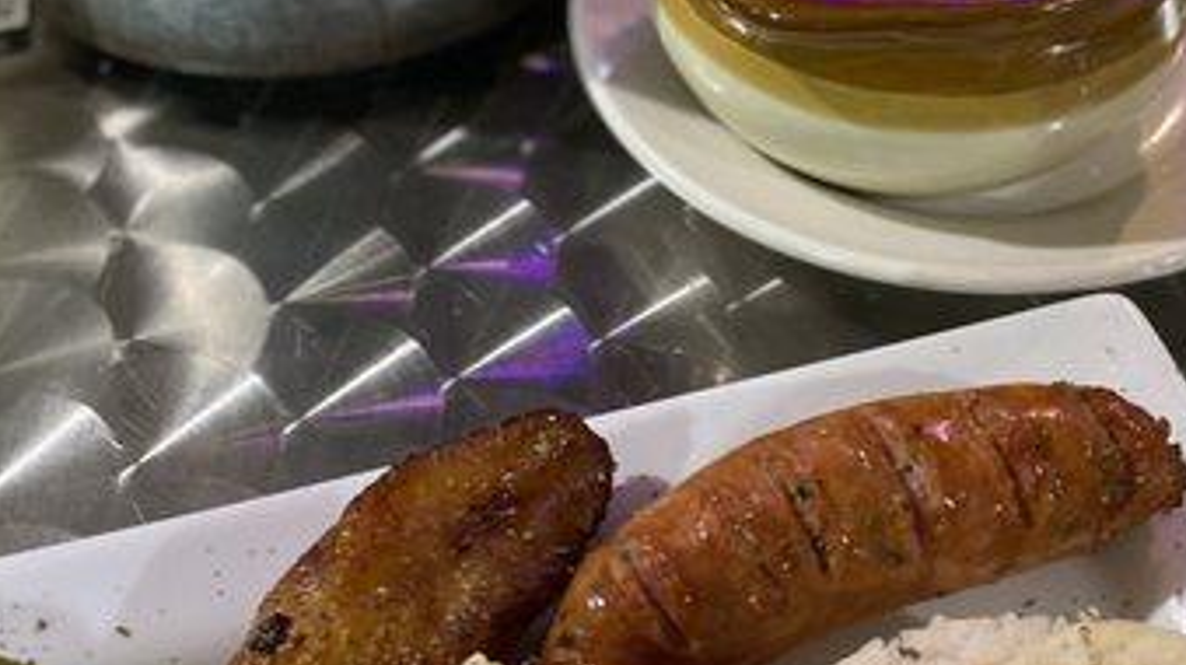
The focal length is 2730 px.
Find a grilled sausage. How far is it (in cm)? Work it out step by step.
Location: (848, 533)
Edges: (547, 638), (1156, 421)
Size in the image = sqrt((1156 - 547)**2 + (638 - 421)**2) = 647 px
True size ~ 10.7 cm
Depth = focal length * true size / size in the image = 2730 * 10.7 / 647 = 45.1 cm
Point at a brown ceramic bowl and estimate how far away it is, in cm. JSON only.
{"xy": [925, 50], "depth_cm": 49.1}
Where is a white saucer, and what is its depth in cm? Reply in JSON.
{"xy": [1121, 236], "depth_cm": 51.5}
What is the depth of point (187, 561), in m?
0.460
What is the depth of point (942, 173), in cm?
50.6
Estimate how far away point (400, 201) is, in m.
0.559
